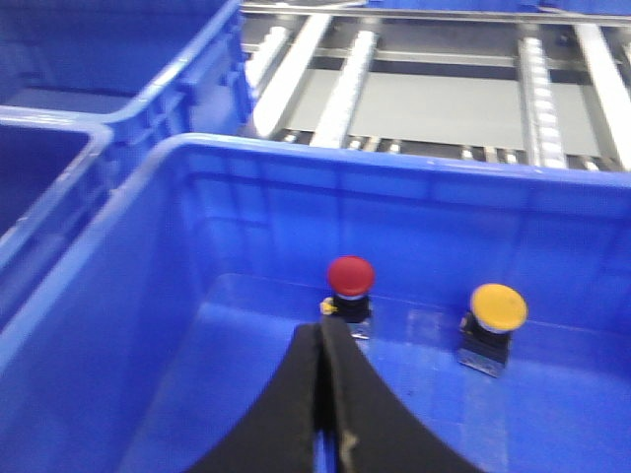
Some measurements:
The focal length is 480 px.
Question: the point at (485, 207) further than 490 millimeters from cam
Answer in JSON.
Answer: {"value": false}

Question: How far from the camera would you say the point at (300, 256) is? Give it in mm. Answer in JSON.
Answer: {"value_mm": 432}

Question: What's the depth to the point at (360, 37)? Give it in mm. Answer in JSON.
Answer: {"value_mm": 901}

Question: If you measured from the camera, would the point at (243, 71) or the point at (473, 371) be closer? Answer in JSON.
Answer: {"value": "point at (473, 371)"}

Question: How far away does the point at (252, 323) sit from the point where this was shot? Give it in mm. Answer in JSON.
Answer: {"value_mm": 434}

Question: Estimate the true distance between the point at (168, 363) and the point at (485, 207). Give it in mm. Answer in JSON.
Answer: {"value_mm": 281}

